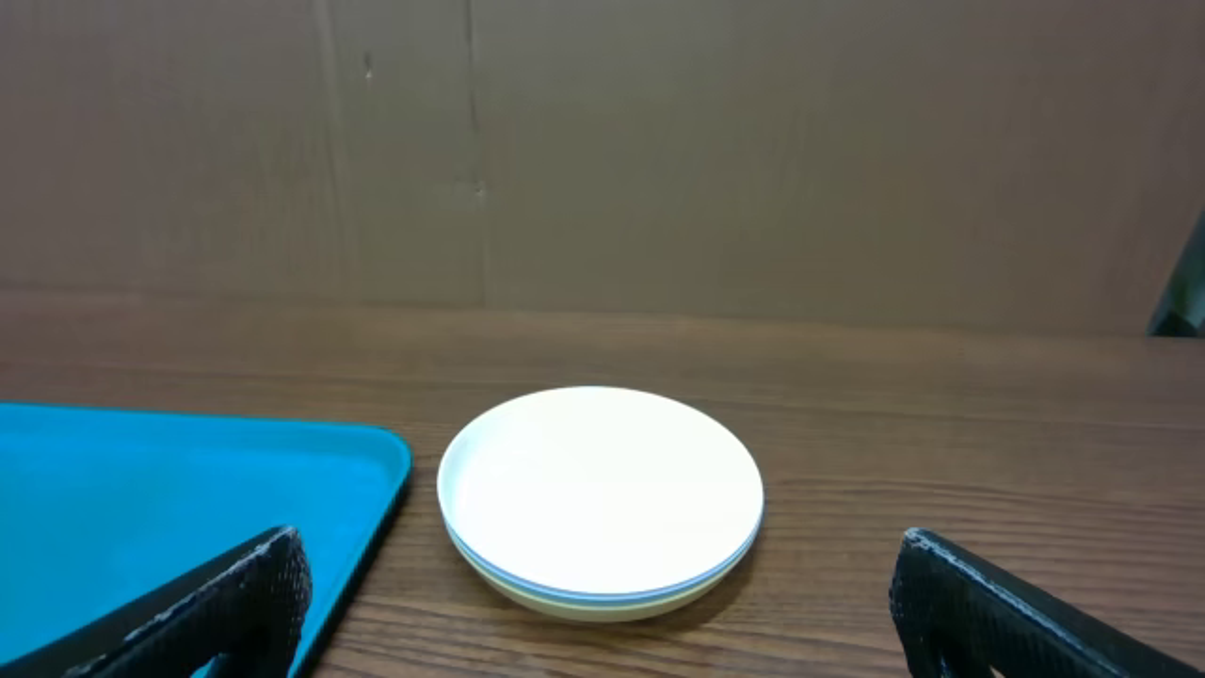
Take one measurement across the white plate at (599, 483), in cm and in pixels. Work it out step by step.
Real size ≈ 18.0 cm
Opposite edges: (439, 490), (761, 490)
Apparent size = 761 - 439 = 322 px
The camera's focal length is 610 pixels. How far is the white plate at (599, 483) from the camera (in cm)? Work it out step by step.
Distance from the camera = focal length * real size / apparent size = 610 * 18.0 / 322 = 34.1 cm
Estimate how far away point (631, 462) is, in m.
0.39
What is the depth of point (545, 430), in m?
0.41
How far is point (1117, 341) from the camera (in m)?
0.58
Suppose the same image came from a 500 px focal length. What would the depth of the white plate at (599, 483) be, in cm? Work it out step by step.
Distance from the camera = focal length * real size / apparent size = 500 * 18.0 / 322 = 28.0 cm
